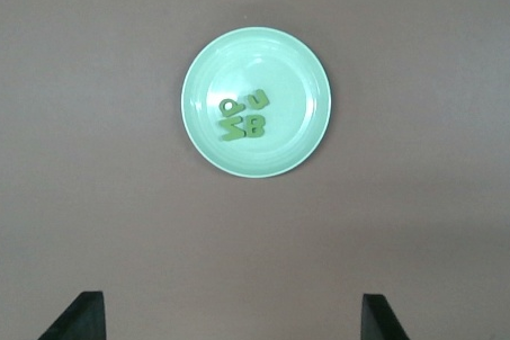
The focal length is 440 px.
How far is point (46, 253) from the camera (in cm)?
63.1
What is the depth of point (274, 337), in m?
0.625
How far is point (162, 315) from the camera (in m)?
0.629
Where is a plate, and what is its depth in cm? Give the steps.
Position in the image: (255, 91)
Endpoints: (256, 27), (256, 177)
Span in the image = 177 - 27 = 150 px
True span ≈ 20.0 cm
Distance from the camera = focal length * true span / span in the image = 440 * 20.0 / 150 = 58.7 cm
